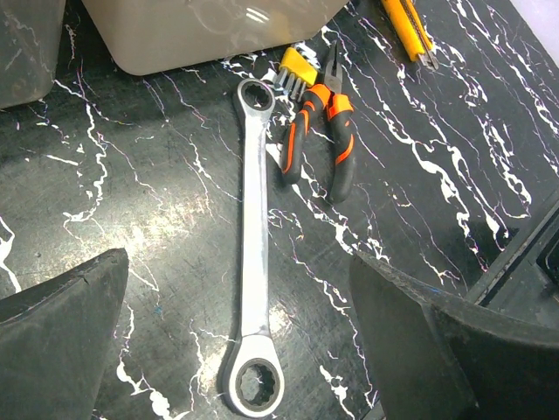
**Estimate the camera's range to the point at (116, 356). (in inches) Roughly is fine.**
approximately 8 inches

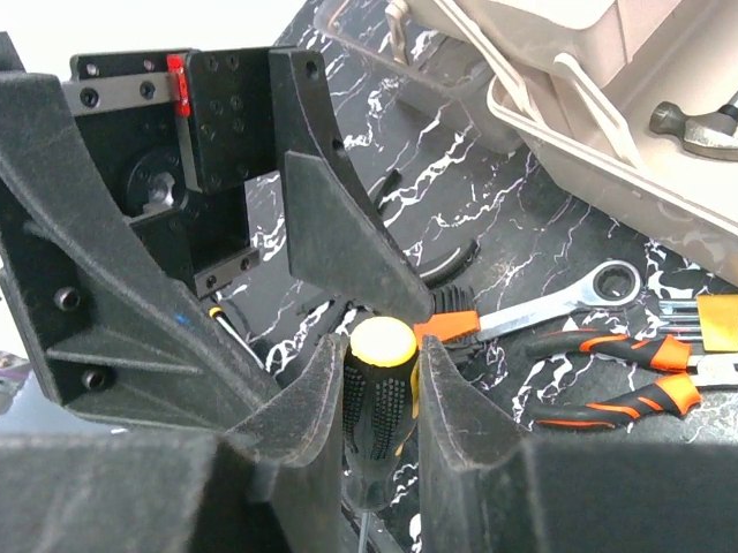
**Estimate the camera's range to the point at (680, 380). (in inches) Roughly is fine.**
approximately 11 inches

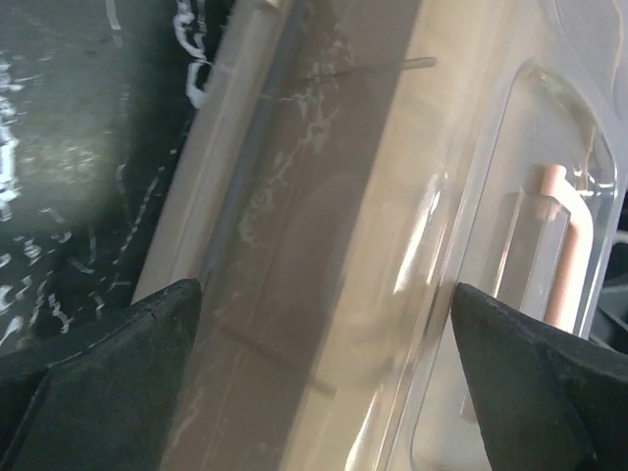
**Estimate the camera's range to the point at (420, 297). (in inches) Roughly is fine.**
approximately 6 inches

